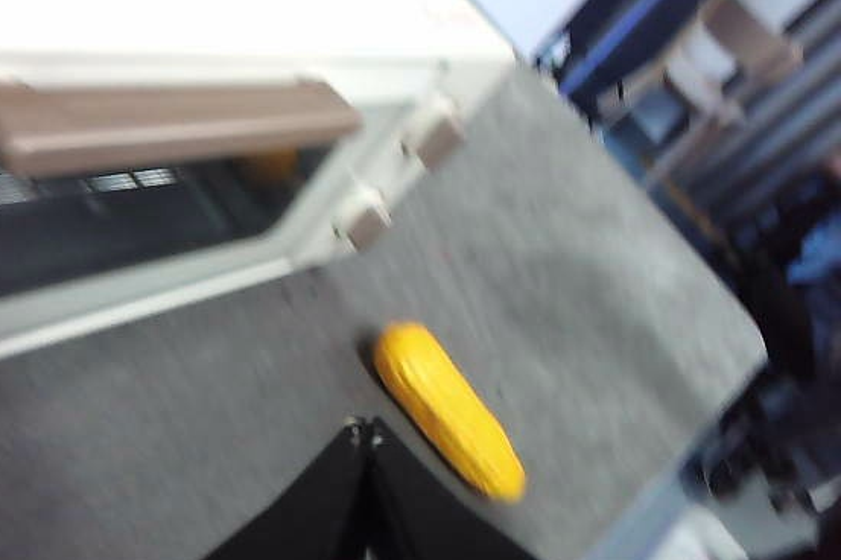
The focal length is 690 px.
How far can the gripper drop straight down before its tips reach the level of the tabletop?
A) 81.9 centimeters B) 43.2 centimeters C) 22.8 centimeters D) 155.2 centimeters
C)
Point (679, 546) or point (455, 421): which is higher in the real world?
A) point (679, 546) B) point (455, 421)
B)
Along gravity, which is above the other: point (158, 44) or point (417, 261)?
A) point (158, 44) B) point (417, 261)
A)
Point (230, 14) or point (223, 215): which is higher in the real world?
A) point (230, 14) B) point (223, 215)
A)
